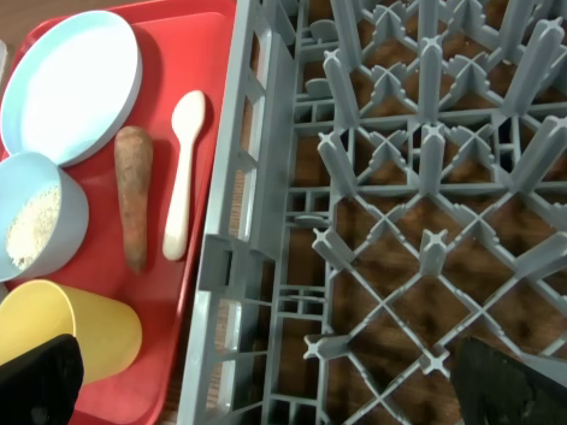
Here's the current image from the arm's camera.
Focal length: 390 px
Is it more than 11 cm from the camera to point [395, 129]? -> yes
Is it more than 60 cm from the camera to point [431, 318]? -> no
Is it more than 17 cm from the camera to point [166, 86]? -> yes
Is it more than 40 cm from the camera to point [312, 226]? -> no
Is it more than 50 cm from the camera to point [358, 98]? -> no
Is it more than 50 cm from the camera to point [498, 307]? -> no
